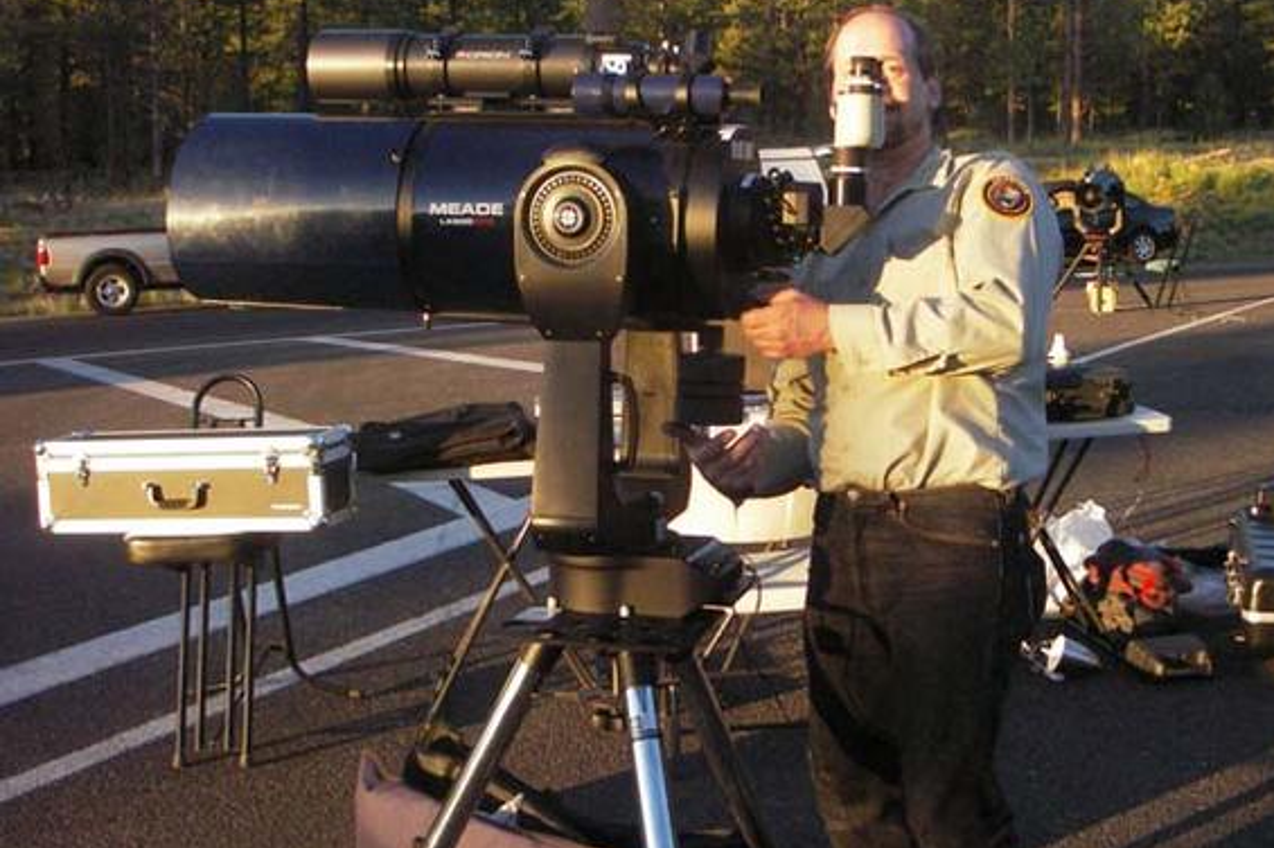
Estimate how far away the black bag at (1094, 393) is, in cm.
505.9
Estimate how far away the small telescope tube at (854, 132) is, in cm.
216.6
